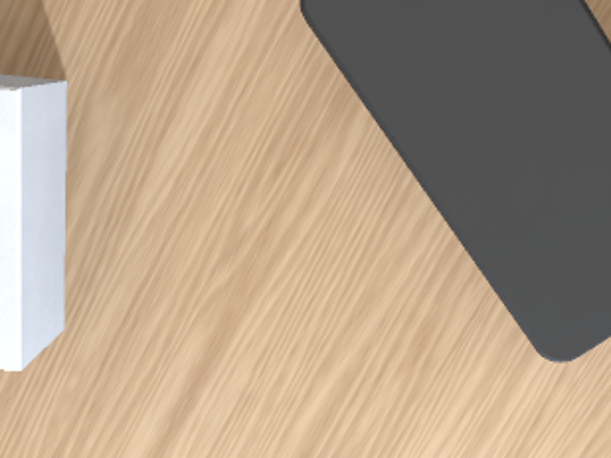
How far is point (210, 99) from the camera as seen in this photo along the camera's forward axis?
0.261 m

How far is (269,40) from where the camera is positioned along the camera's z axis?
0.840 feet

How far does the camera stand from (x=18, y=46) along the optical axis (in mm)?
263

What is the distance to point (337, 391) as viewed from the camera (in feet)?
0.920

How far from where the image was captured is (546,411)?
0.906 feet

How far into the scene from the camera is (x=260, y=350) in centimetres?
27.9

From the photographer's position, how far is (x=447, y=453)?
0.927ft
